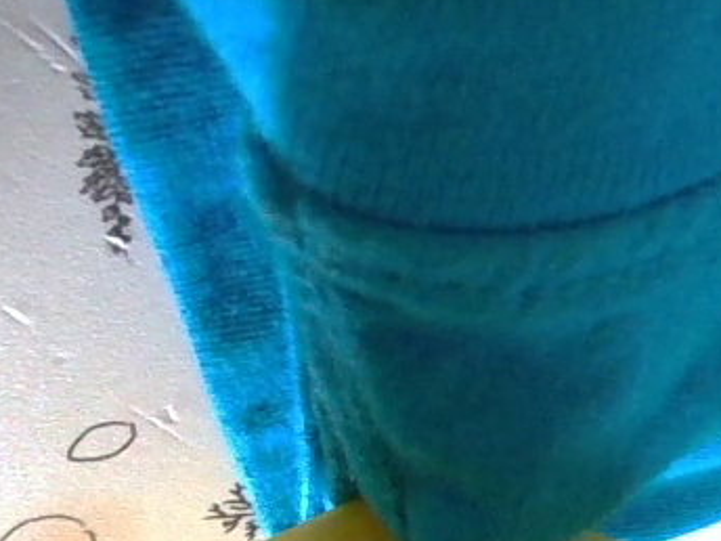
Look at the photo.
is the t-shirt located at (x=583, y=143) more distant from the lens than pixel (x=258, y=527) Answer: No.
Please report the distance between the lens and pixel (x=489, y=250). Answer: Approximately 6.9cm.
If I drew a straight line from pixel (x=74, y=1) to the t-shirt located at (x=583, y=143), how long would it be? Answer: It comes to 4.1cm.
Which would the camera see as farther away: pixel (x=49, y=500) or pixel (x=74, y=1)? Answer: Pixel (x=49, y=500) is deeper.
Pixel (x=258, y=527) and pixel (x=613, y=258): distance? Answer: Roughly 4.9cm in a straight line.
What distance is pixel (x=613, y=258) from the camera at? Answer: 7.2cm.
